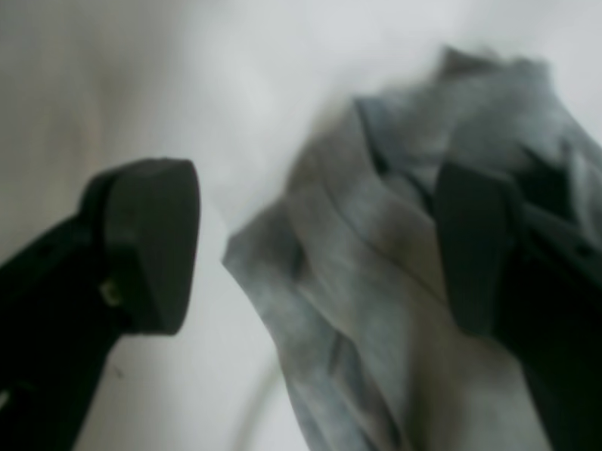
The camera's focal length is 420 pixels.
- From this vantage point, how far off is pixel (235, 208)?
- 9.3 in
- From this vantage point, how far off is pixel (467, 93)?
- 8.0 in
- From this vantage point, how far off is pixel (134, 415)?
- 8.9 in
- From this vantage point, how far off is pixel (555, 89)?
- 8.1 in
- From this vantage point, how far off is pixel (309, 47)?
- 9.2 in
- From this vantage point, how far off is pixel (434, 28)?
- 8.8 in
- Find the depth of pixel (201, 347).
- 8.9 in
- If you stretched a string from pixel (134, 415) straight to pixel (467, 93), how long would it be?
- 9.5 in
